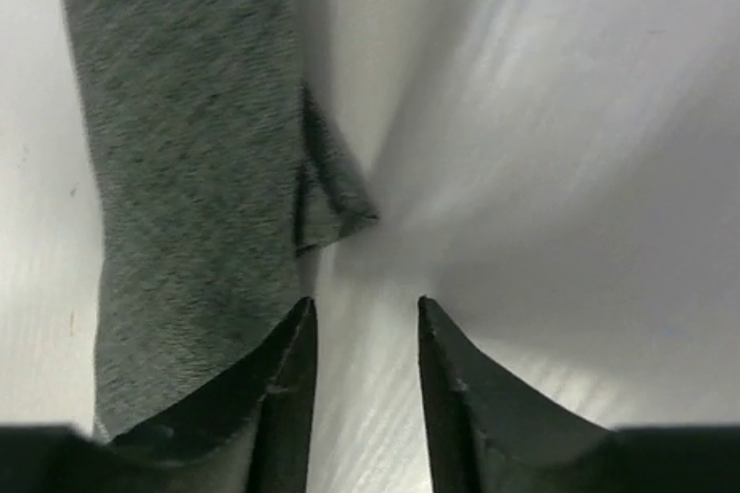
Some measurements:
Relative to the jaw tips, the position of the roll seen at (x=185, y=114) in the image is higher.
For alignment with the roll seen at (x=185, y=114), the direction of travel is left.
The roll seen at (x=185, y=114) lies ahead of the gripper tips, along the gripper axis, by 1.0 in.
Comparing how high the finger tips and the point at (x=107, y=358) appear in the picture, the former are higher.
